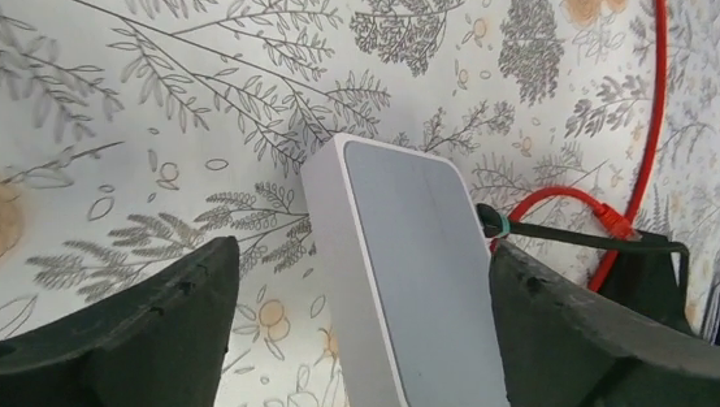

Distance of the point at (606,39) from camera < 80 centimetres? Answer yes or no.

Yes.

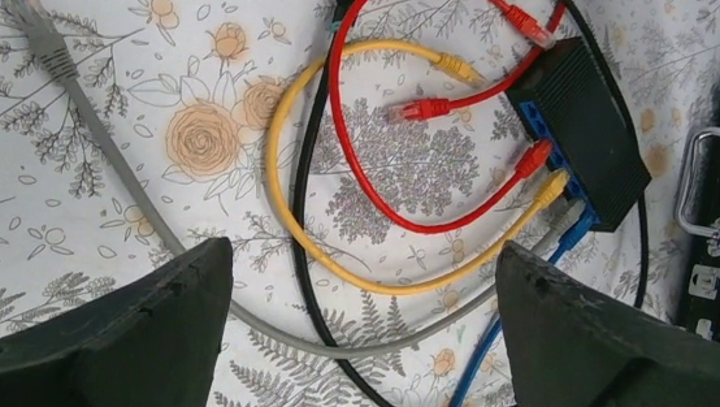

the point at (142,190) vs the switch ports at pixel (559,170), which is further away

switch ports at pixel (559,170)

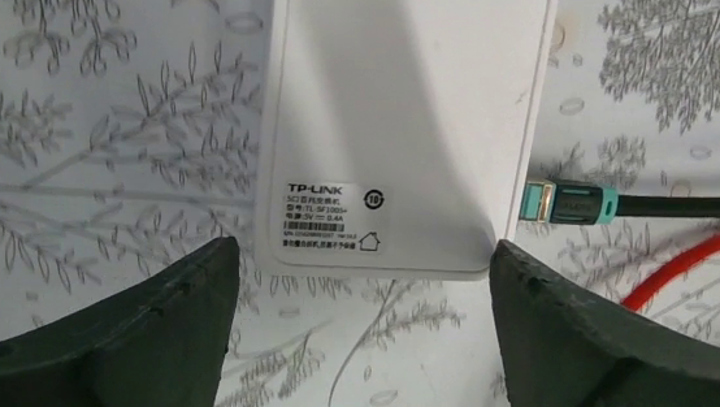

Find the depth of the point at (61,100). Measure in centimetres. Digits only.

14.2

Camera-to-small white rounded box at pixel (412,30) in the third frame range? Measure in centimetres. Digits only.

13.8

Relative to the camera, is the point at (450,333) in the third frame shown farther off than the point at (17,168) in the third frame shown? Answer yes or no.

Yes.

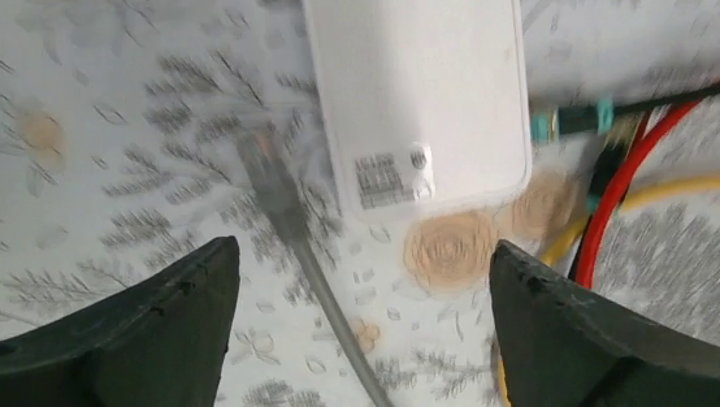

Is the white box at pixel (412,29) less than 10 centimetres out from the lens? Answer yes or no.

No.

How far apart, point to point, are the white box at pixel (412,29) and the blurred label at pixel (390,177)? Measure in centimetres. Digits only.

5.1

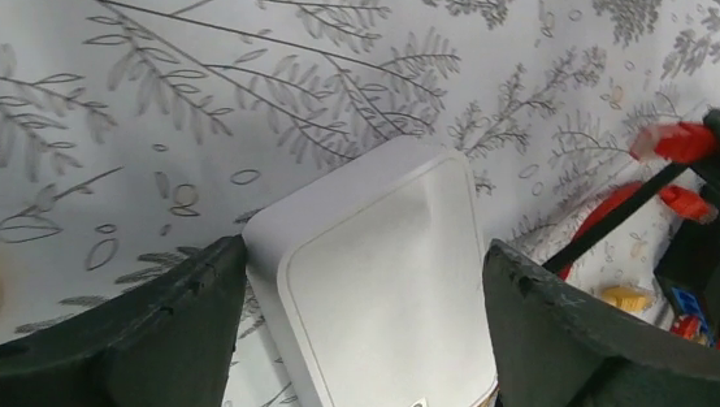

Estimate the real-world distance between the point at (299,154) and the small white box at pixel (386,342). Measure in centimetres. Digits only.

6.0

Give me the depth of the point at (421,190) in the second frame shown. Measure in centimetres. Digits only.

37.1

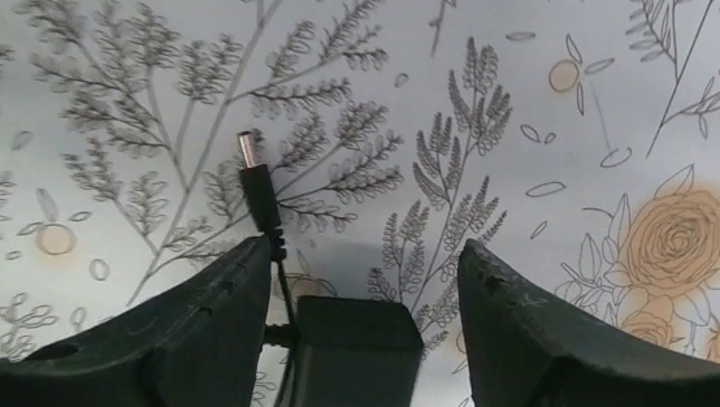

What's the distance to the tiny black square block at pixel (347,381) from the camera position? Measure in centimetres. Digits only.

15.2

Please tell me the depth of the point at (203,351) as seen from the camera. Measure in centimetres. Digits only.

9.3

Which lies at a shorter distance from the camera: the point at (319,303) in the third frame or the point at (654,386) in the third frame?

point at (654,386) in the third frame

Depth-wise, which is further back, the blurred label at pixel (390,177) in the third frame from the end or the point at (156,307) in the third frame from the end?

blurred label at pixel (390,177) in the third frame from the end

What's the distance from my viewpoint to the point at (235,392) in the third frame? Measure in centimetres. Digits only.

17.5

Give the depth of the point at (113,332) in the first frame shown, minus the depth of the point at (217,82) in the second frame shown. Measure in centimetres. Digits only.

-21.6

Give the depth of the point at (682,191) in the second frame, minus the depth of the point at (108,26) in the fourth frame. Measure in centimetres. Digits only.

32.7

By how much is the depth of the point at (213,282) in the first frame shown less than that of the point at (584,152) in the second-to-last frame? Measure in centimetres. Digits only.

11.6

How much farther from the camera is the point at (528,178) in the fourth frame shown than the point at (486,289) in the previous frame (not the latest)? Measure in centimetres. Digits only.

6.1

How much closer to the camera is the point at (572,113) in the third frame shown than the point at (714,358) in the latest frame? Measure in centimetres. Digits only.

4.4

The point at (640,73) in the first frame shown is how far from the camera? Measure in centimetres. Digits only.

37.7

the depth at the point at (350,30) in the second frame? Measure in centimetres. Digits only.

33.8

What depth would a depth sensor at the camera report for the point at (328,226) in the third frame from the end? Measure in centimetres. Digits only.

21.8

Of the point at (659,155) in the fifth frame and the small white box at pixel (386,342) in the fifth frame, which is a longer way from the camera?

point at (659,155) in the fifth frame

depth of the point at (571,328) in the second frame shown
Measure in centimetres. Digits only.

9.3

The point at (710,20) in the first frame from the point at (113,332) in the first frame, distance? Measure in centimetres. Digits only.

51.1

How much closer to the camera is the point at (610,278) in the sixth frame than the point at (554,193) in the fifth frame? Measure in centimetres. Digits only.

4.8

